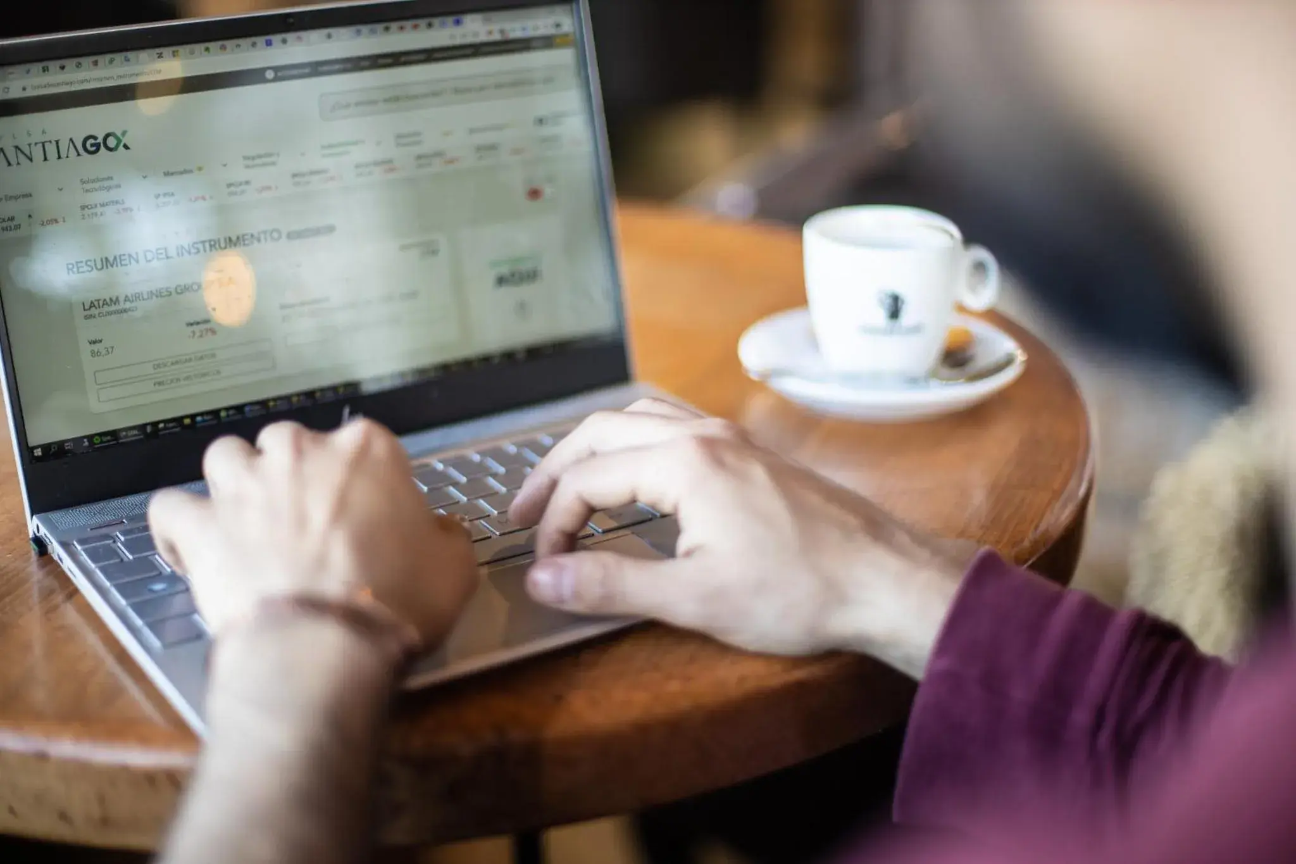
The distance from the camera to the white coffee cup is 98 cm.
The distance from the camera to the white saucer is 98 cm.
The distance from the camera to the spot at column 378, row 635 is 74 cm.
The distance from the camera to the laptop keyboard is 92 cm.
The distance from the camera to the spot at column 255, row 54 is 92 cm.
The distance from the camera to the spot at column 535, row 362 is 101 cm.
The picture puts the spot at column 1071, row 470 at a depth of 95 cm.
